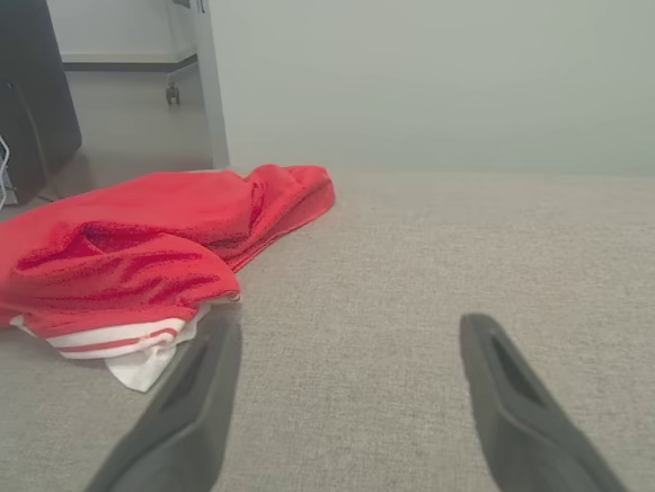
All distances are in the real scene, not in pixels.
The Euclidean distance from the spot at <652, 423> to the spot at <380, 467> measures 12.0 cm.
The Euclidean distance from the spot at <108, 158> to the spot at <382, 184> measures 155.0 cm.
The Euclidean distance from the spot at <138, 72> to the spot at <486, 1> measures 237.0 cm.
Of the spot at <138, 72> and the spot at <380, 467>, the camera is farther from the spot at <138, 72>.
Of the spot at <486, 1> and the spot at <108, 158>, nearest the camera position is the spot at <486, 1>.
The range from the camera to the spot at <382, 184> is 47.8 cm.
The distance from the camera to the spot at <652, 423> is 23.4 cm.
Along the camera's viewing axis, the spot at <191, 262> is 30.8 cm out.
